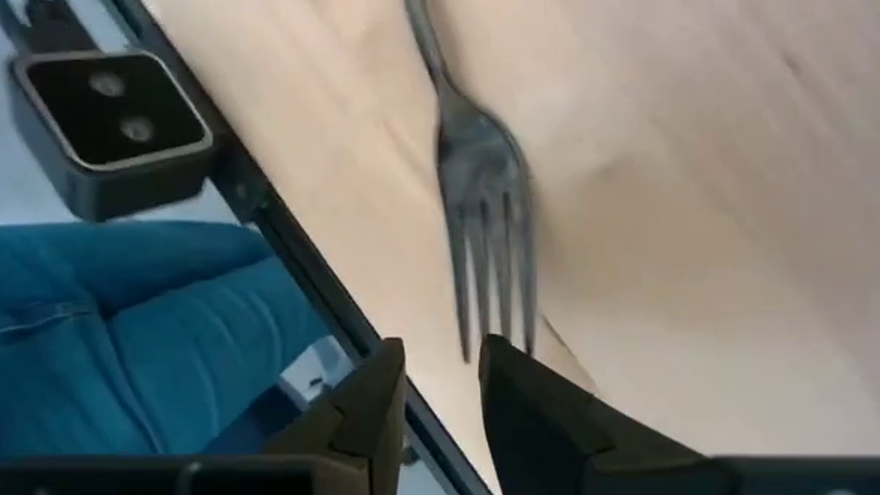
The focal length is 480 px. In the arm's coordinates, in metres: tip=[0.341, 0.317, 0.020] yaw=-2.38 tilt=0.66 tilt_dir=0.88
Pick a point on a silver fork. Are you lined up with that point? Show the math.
Silver fork: pixel (482, 164)
Going straight down, the gripper lands at: (500, 307)
Error right in the picture ~ -0.008 m
Error up in the picture ~ 0.037 m
Picture right, in the arm's axes = (cos(yaw), sin(yaw)) = (cos(-2.38), sin(-2.38)) = (-0.724, -0.690)
Picture up, in the arm's axes = (-sin(yaw), cos(yaw)) = (0.690, -0.724)
Move = error right * picture right + error up * picture up = -0.008 * (-0.724, -0.690) + 0.037 * (0.690, -0.724) = (0.031, -0.021) m
New position = tip + move = (0.341, 0.317) + (0.031, -0.021) = (0.372, 0.296) m
Length of the move = sqrt(0.031**2 + (-0.021)**2) = 0.037 m
Lined up (within 0.02 m)? 0.037 >= 0.02, so no
